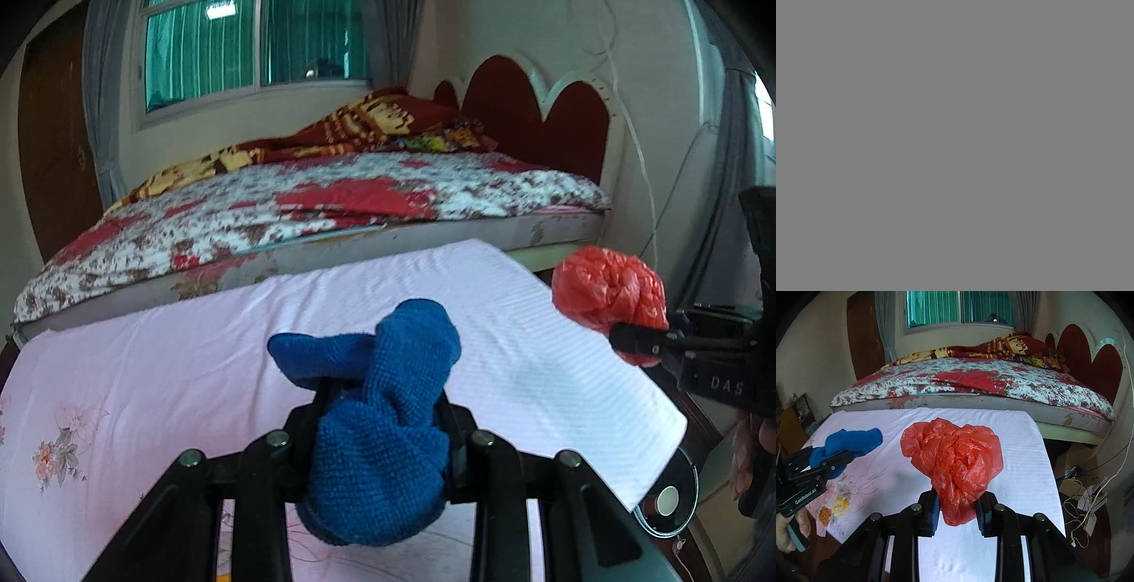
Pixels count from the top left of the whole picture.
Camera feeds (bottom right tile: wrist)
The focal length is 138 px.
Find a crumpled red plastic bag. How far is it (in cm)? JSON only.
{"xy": [955, 457], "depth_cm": 9.3}
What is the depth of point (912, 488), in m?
0.282
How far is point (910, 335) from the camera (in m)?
1.431
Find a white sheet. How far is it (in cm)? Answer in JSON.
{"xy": [1022, 448], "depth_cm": 34.6}
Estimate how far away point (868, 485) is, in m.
0.284
